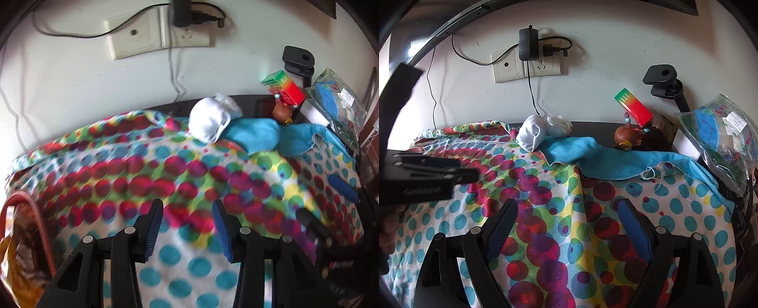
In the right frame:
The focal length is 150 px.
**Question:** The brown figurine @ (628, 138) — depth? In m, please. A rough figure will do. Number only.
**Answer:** 0.23

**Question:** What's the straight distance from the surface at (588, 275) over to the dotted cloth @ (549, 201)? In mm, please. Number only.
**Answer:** 105

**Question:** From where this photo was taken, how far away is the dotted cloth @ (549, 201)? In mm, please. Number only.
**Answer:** 178

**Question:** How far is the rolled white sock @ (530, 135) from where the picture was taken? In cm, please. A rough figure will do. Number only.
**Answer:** 24

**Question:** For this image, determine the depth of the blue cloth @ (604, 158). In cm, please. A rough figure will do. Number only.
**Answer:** 23

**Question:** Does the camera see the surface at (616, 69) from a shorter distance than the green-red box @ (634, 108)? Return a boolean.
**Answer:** false

